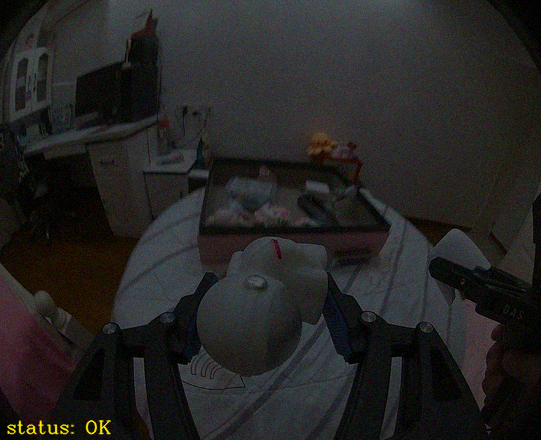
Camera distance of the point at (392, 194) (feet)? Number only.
5
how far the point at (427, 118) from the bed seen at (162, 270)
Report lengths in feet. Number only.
7
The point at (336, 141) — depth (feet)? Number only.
5
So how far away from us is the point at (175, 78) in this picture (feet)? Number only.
4
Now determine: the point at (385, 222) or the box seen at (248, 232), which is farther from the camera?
point at (385, 222)
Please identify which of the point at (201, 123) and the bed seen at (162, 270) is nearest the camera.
bed seen at (162, 270)
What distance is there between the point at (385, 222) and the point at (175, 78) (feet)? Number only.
5
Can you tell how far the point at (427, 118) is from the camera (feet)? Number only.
4
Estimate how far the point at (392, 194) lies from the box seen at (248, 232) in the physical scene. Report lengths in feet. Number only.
6
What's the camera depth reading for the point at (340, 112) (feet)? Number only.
4
